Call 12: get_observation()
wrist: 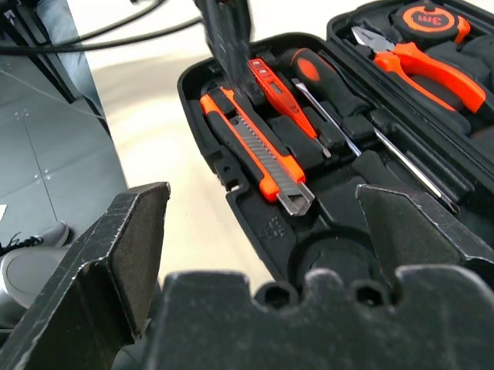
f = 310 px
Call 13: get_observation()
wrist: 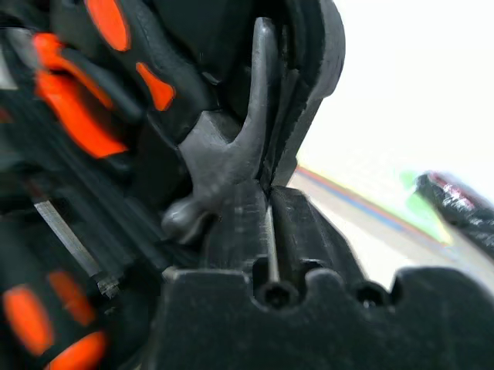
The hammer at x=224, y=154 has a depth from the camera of 0.112 metres.
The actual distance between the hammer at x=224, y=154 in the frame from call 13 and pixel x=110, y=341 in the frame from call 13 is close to 0.096 metres.
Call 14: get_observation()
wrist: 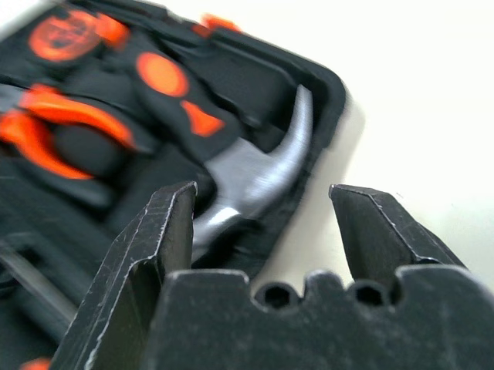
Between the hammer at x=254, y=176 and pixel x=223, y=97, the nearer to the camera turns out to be the hammer at x=254, y=176.
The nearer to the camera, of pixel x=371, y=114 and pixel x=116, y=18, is pixel x=371, y=114.
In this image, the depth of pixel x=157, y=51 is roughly 0.185 metres.
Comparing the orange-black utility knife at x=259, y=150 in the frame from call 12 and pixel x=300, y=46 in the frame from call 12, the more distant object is pixel x=300, y=46 in the frame from call 12.
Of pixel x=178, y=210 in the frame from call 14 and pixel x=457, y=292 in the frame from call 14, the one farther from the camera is pixel x=178, y=210 in the frame from call 14.
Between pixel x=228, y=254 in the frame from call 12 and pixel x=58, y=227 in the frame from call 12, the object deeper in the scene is pixel x=58, y=227 in the frame from call 12.
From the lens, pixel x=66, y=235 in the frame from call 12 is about 1.137 metres away.
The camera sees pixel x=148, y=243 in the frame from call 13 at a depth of 0.152 metres.
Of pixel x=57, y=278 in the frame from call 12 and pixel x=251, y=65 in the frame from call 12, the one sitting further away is pixel x=251, y=65 in the frame from call 12.
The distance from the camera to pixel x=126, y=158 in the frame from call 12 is 0.245 metres.
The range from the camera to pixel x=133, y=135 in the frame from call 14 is 0.165 metres.
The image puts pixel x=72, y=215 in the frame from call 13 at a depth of 0.164 metres.
